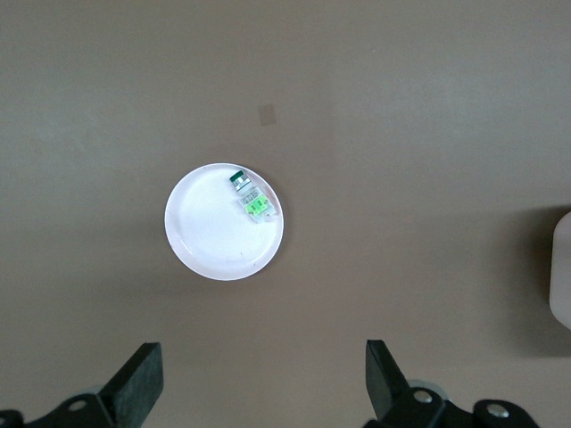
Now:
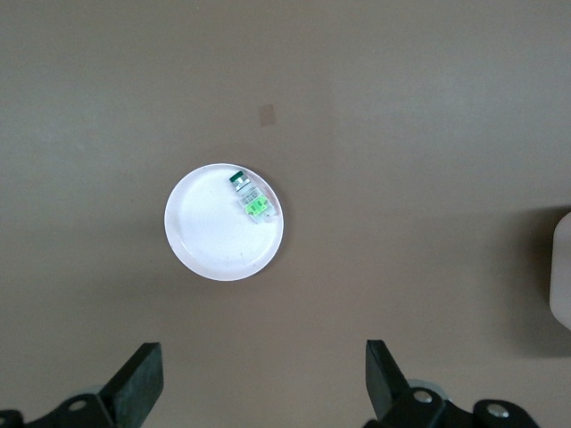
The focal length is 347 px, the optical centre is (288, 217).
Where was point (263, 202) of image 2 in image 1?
[263, 202]
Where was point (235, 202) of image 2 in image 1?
[236, 202]
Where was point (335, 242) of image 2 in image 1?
[336, 241]
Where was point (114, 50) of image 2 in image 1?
[115, 50]
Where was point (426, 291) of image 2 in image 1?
[426, 290]
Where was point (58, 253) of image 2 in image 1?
[58, 253]
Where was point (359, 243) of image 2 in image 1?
[359, 243]
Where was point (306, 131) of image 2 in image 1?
[306, 131]
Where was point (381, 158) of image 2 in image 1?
[381, 157]
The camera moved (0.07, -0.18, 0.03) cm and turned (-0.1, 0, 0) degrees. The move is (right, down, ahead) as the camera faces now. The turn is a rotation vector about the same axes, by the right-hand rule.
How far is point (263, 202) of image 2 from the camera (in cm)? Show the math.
Same point in image 1: (263, 202)
Lens distortion: small
With the camera's turn undone = (263, 202) rotated by (0.1, 0, 0) degrees = (263, 201)
Parallax in y = 201 - 202 = -1 px, too small to triangulate
Depth: about 51.8 cm
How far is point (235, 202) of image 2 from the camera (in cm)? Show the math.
Same point in image 1: (236, 202)
Lens distortion: small
With the camera's turn undone = (236, 202) rotated by (0.1, 0, 0) degrees = (236, 201)
Parallax in x = 236 - 235 = 1 px, too small to triangulate
Depth: about 54.7 cm
